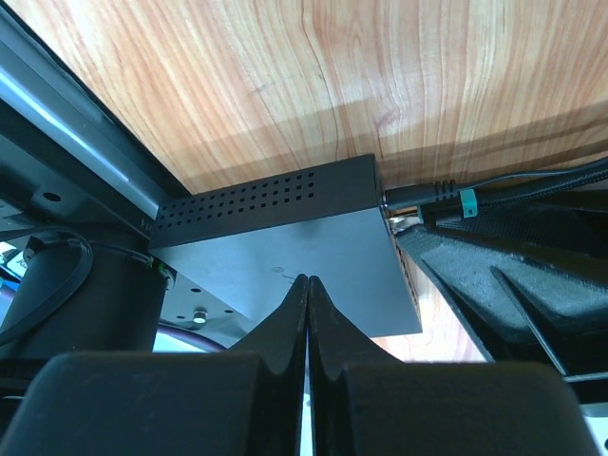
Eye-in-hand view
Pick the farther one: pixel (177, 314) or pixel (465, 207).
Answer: Pixel (177, 314).
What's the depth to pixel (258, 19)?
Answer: 98 mm.
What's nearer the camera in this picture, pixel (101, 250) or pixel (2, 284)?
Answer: Pixel (101, 250).
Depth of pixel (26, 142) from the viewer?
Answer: 129 mm.
